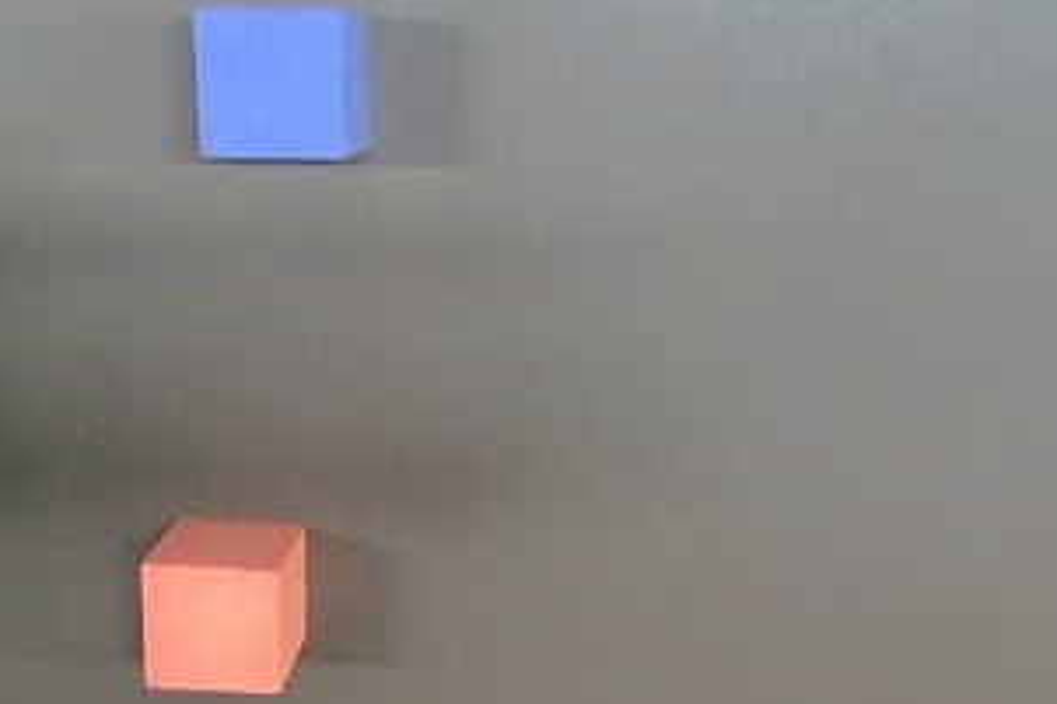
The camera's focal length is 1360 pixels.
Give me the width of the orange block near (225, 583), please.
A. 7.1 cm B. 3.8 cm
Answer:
A
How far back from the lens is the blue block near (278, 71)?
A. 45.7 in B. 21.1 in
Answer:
B
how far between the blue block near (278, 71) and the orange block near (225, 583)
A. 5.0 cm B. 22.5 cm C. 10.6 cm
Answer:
B
